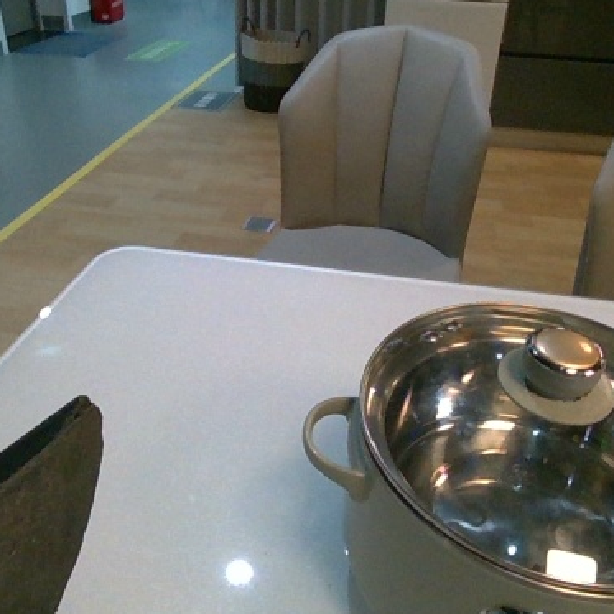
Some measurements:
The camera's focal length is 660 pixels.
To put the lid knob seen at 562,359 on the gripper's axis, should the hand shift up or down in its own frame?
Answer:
down
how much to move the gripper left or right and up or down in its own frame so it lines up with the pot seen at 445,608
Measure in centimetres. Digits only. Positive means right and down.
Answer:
[6.3, 24.9]
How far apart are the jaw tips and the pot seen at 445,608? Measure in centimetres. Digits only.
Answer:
29.2
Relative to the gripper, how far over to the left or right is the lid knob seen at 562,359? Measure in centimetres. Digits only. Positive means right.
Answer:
13.7
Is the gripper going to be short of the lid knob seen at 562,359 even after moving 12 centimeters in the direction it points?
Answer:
yes
